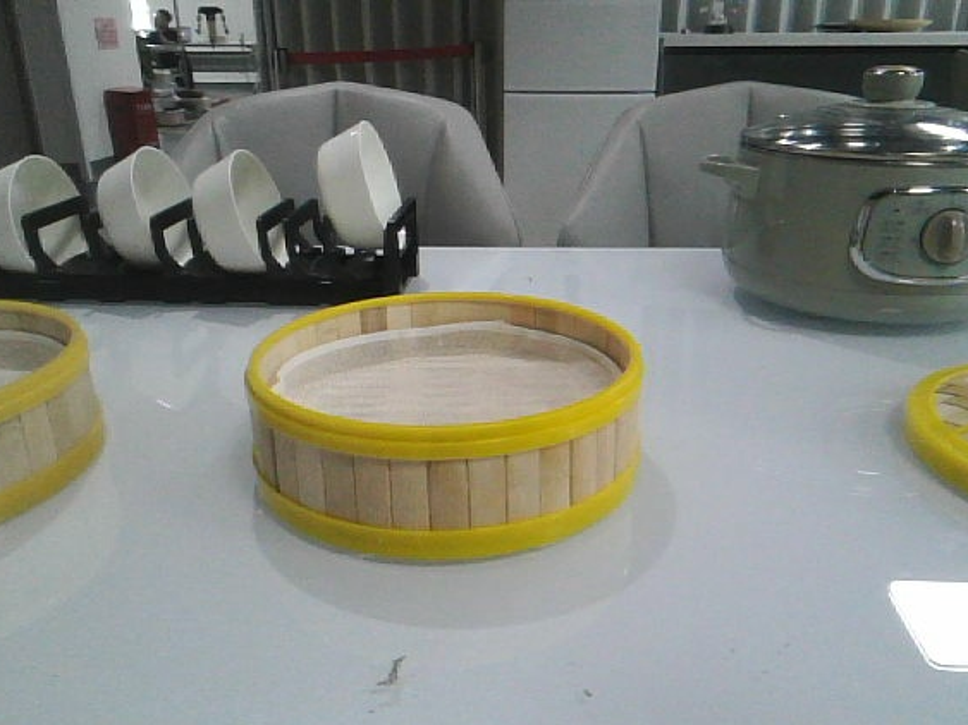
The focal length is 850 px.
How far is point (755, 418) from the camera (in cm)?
55.3
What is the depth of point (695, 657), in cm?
34.5
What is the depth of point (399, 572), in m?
0.400
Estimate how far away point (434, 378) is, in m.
0.539
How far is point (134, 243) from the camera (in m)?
0.764
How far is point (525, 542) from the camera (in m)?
0.406
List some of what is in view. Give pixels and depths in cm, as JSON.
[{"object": "grey armchair", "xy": [649, 176], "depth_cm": 108.3}, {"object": "grey electric cooking pot", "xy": [889, 207], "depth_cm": 62.8}]
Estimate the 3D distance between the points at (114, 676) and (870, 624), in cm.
31.3
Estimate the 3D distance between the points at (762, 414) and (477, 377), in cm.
19.0
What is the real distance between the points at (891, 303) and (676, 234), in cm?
45.4
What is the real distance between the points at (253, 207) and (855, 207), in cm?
54.7
